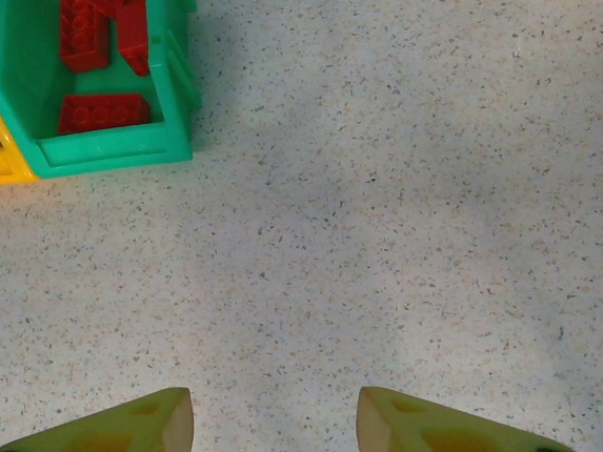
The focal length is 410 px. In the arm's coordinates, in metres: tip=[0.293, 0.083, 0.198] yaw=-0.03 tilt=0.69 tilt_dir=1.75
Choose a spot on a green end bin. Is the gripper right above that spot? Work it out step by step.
Green end bin: at (31, 82)
Where the gripper would land: (320, 367)
Gap right in the image ≈ -0.194 m
Gap up in the image ≈ 0.197 m
Image right, in the arm's axes = (cos(yaw), sin(yaw)) = (cos(-0.03), sin(-0.03)) = (1.000, -0.030)
Image up, in the arm's axes = (-sin(yaw), cos(yaw)) = (0.030, 1.000)
Move = gap right * image right + gap up * image up = -0.194 * (1.000, -0.030) + 0.197 * (0.030, 1.000) = (-0.188, 0.203) m
New position = tip + move = (0.293, 0.083) + (-0.188, 0.203) = (0.105, 0.286) m
Distance to move = sqrt((-0.188)^2 + 0.203^2) = 0.277 m
Lined up (within 0.02 m)? 0.277 >= 0.02, so no
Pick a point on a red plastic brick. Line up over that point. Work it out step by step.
Red plastic brick: at (84, 27)
Where the gripper would land: (320, 367)
Gap right in the image ≈ -0.176 m
Gap up in the image ≈ 0.263 m
Image right, in the arm's axes = (cos(yaw), sin(yaw)) = (cos(-0.03), sin(-0.03)) = (1.000, -0.030)
Image up, in the arm's axes = (-sin(yaw), cos(yaw)) = (0.030, 1.000)
Move = gap right * image right + gap up * image up = -0.176 * (1.000, -0.030) + 0.263 * (0.030, 1.000) = (-0.168, 0.268) m
New position = tip + move = (0.293, 0.083) + (-0.168, 0.268) = (0.125, 0.351) m
Distance to move = sqrt((-0.168)^2 + 0.268^2) = 0.316 m
Lined up already (within 0.02 m)? 0.316 >= 0.02, so no
